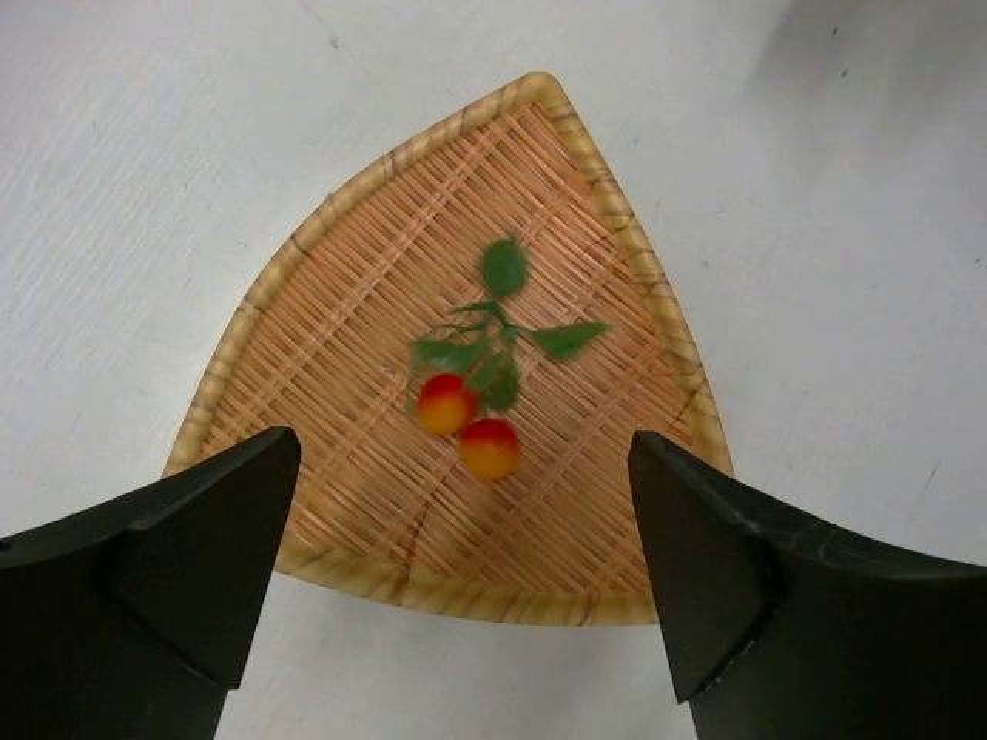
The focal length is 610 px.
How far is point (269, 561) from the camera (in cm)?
13.3
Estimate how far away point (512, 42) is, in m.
0.287
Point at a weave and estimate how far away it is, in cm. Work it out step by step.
Pixel: (357, 309)
Endpoints: (319, 205), (560, 624)
Size in the image = sqrt((560 - 319)**2 + (624 - 205)**2) = 483 px
Actual size ~ 19.3 cm
Depth = focal length * actual size / size in the image = 610 * 19.3 / 483 = 24.4 cm
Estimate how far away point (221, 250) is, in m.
0.266
